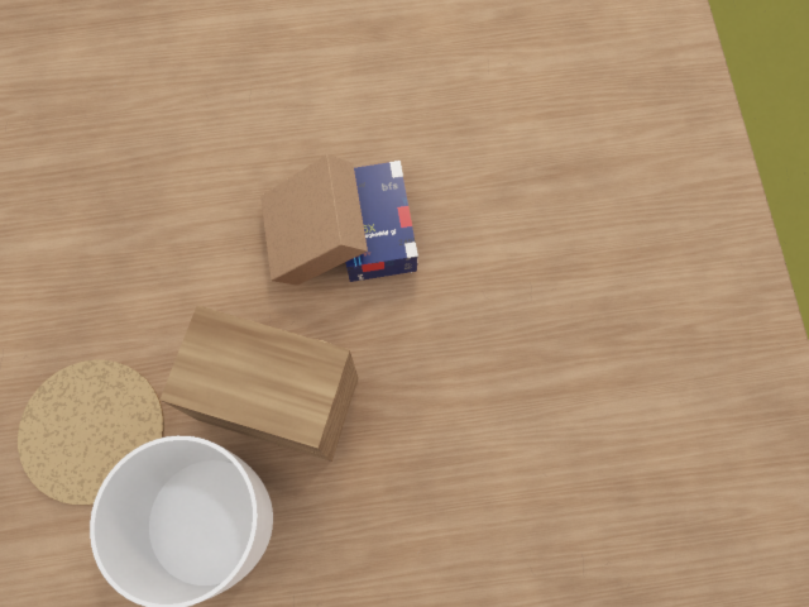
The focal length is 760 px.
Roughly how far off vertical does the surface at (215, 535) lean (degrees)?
90

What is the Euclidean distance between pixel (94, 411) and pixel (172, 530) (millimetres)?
97

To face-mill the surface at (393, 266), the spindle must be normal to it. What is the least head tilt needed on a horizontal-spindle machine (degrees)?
1

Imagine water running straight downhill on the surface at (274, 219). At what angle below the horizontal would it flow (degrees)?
41

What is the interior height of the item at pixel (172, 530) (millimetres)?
79

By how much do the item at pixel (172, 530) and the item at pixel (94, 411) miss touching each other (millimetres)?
13

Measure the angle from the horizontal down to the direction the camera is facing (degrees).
73

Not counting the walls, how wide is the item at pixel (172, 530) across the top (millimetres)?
87

